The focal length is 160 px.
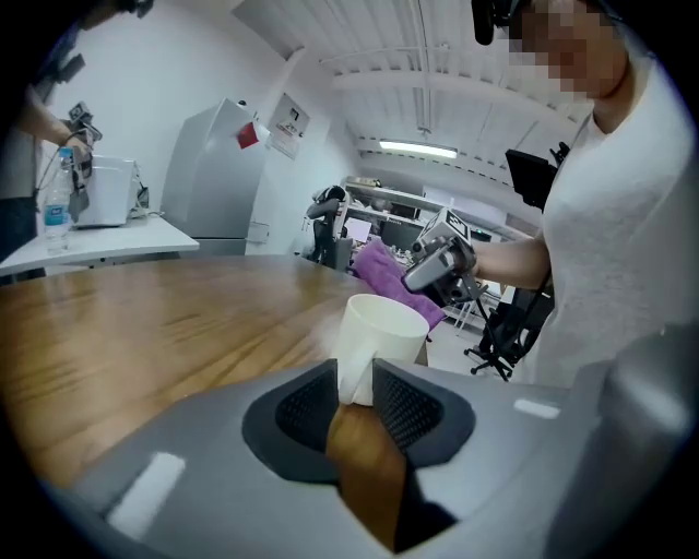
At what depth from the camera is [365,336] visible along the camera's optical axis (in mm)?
130

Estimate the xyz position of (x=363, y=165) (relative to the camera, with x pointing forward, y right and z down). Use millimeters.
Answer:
(3505, 231, -2695)

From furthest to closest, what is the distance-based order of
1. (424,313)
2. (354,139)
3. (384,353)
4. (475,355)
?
1. (354,139)
2. (475,355)
3. (424,313)
4. (384,353)

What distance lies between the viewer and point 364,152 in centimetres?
345.5

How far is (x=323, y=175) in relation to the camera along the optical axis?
245.3 cm

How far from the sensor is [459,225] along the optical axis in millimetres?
251

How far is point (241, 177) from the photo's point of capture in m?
0.931

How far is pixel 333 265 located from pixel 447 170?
11.165 ft

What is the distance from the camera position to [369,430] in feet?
0.396

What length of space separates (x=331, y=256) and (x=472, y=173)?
359.9 centimetres

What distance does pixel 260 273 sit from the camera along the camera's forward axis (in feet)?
1.381

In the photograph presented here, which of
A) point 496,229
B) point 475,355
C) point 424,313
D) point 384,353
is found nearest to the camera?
point 384,353

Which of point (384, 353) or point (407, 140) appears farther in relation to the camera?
point (407, 140)

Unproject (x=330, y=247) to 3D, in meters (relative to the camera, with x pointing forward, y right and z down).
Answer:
(1.429, -0.204, -0.268)

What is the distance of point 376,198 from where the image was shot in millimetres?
3437

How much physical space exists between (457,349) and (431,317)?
2.205 metres

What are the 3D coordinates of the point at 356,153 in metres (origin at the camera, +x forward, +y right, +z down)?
(3.194, 0.069, -2.798)

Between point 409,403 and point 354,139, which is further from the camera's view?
point 354,139

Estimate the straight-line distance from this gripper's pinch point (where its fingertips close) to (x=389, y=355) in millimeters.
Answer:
29

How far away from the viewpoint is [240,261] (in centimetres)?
45.6

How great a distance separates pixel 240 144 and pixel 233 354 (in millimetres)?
1307

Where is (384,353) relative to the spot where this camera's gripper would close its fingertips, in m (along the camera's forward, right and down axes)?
(0.016, 0.018, 0.009)

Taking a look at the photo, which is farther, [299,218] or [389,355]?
[299,218]

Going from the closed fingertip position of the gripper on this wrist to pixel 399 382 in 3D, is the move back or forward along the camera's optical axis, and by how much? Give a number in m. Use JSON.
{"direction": "back", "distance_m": 0.033}

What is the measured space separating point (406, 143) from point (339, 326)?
9.604 ft

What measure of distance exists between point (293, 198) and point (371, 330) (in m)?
2.268

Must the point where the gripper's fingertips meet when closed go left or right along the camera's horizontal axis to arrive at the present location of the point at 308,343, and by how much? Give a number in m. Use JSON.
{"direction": "left", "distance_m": 0.072}
